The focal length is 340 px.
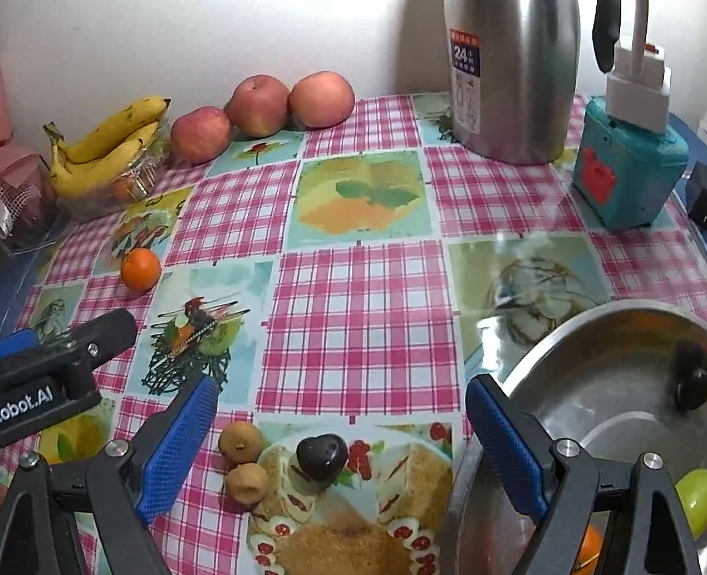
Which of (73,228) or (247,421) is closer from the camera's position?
(247,421)

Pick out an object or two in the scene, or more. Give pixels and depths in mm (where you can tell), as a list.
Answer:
- green fruit [697, 501]
- steel bowl [590, 375]: 163 mm
- dark plum-like fruit [322, 454]: 158 mm

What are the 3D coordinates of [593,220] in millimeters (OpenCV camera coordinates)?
(198, -54, 227)

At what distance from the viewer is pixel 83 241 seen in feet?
1.133

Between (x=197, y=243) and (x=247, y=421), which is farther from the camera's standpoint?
(x=197, y=243)

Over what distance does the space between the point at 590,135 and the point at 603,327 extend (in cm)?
15.1

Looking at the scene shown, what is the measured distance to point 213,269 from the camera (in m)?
0.270

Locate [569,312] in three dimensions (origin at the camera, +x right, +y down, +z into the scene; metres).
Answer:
(0.143, 0.016, 0.192)

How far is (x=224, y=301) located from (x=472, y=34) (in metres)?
0.290

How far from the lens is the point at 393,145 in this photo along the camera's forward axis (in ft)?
1.049

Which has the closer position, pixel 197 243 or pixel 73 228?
pixel 197 243

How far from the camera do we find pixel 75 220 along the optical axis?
1.295 ft

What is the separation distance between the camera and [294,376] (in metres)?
0.205

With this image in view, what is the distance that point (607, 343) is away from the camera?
15.9cm

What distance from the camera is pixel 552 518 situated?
50 millimetres

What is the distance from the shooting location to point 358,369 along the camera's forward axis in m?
0.201

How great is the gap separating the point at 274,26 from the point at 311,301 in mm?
339

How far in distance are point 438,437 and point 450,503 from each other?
0.049 meters
